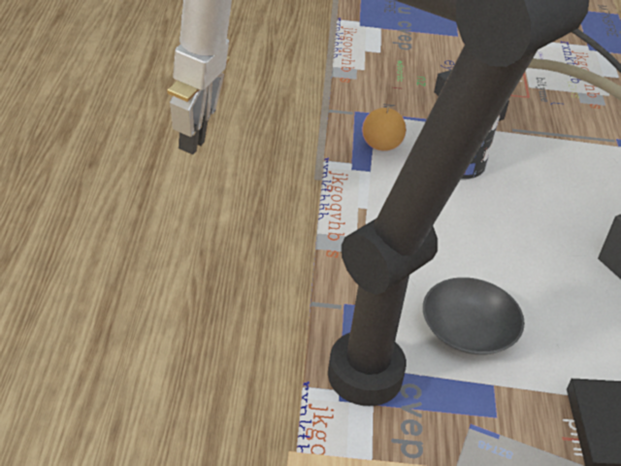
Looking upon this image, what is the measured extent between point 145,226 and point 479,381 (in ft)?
4.55

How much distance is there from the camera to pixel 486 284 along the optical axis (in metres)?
1.04

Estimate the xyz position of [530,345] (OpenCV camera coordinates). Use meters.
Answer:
(0.248, 0.126, 1.012)

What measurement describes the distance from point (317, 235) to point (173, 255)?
3.544ft

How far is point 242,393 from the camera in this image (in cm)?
186.5

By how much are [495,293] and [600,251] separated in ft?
0.56

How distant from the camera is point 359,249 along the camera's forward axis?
80.8cm

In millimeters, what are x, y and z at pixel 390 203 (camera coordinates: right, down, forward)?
(68, -25, 767)

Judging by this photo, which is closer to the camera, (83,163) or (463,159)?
(463,159)

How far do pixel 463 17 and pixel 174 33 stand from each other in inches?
94.24

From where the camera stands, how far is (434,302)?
1.03 meters

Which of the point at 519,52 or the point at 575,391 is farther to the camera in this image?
the point at 575,391

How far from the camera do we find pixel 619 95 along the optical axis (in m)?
1.02

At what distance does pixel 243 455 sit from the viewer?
5.760ft

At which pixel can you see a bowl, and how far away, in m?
(473,316), 1.032 m

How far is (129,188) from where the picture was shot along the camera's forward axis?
2310mm

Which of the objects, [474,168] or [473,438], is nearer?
[473,438]

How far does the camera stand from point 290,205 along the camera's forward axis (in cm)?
231.3
